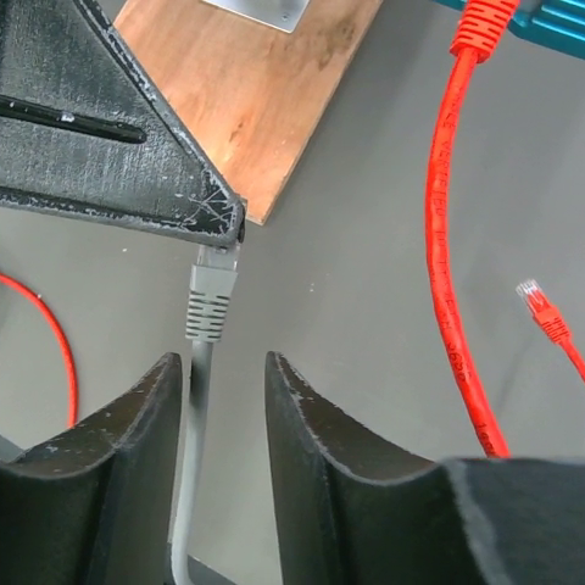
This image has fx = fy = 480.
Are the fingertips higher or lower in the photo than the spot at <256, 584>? higher
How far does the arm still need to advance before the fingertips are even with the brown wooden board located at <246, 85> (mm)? 346 millimetres
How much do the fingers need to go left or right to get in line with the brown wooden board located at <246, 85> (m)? right 0.015 metres
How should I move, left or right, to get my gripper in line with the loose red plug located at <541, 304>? right
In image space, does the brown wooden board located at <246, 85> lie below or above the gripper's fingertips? above
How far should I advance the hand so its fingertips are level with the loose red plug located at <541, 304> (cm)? 11.4 centimetres
